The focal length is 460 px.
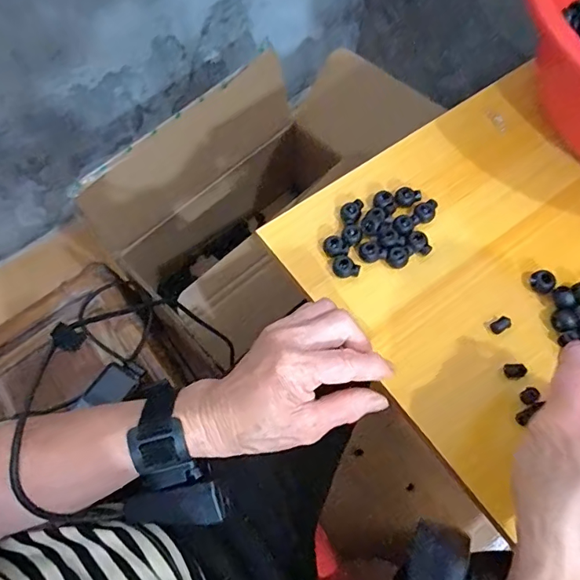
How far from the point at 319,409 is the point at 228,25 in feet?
2.759

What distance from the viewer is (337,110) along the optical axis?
83.4 cm

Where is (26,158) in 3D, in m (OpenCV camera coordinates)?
(-0.494, -0.245, 0.855)

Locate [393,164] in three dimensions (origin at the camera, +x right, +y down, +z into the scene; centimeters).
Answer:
(9.5, -11.5, 42.2)

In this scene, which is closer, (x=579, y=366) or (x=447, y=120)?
(x=579, y=366)

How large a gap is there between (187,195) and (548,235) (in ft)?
1.873

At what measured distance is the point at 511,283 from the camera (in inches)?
14.59

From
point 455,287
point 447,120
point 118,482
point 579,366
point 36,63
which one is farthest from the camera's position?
point 36,63

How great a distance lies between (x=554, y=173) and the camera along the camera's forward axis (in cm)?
42.2

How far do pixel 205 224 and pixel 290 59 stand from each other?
1.482 ft

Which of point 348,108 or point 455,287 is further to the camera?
point 348,108

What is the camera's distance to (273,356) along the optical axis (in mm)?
282

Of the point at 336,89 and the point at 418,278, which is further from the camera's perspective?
the point at 336,89

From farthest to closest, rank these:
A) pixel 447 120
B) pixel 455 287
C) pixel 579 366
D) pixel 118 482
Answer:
1. pixel 447 120
2. pixel 455 287
3. pixel 118 482
4. pixel 579 366

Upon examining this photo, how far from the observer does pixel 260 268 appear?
0.675 m

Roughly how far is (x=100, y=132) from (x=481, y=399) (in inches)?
33.71

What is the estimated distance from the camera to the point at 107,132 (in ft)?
2.974

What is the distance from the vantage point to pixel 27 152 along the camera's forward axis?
848mm

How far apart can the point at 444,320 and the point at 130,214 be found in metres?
0.545

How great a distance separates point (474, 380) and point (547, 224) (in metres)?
0.159

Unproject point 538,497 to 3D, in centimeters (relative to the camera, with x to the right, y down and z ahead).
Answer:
(12.1, 10.1, 22.5)

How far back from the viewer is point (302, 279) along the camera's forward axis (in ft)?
1.253

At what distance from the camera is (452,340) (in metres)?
0.351
